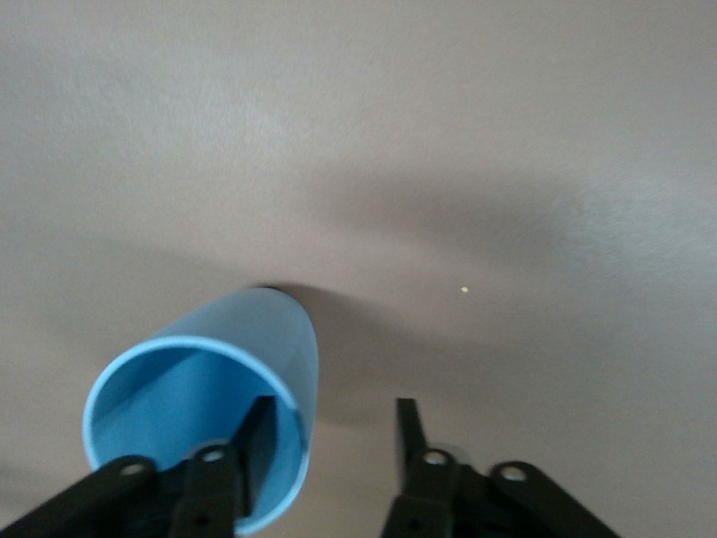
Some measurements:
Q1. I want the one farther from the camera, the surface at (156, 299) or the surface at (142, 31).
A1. The surface at (156, 299)

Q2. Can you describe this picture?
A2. A black two-fingered gripper is open above a plain greyish surface, with one finger over the open end of a light-blue cup.

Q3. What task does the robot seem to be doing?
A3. It seems to be picking up or placing a cup.

